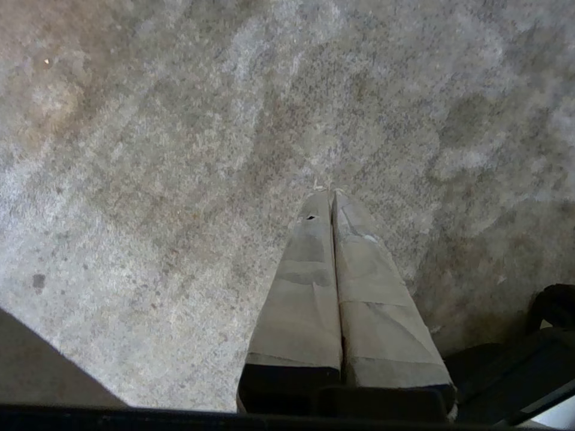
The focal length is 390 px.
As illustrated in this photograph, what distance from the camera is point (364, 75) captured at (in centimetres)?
49.9

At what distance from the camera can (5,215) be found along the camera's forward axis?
0.552 meters

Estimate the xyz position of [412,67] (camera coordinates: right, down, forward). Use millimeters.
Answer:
(160, -190, 494)

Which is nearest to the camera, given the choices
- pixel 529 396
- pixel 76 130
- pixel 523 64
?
pixel 529 396

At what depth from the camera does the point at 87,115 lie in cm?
52.5

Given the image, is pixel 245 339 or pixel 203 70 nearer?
pixel 203 70

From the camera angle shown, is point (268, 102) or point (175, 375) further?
point (175, 375)

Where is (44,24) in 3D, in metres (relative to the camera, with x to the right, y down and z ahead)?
(-0.318, -0.250, 0.511)

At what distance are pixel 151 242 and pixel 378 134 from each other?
345 mm

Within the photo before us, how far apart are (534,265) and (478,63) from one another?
28.2cm

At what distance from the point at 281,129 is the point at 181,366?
14.72 inches

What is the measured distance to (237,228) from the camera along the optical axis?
1.761 ft

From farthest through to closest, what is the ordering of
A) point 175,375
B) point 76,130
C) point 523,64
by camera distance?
1. point 175,375
2. point 76,130
3. point 523,64

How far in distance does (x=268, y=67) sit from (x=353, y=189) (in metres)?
0.194

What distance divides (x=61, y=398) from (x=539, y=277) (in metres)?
0.725

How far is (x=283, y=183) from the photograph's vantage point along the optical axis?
0.524 m

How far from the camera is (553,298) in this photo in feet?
1.611

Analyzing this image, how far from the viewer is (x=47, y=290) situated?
0.566 metres

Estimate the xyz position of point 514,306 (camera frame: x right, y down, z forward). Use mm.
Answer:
(318, 127, 534)

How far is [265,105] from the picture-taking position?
511 mm

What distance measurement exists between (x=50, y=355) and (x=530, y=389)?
623mm

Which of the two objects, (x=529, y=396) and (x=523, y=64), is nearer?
(x=529, y=396)

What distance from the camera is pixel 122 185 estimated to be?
536mm
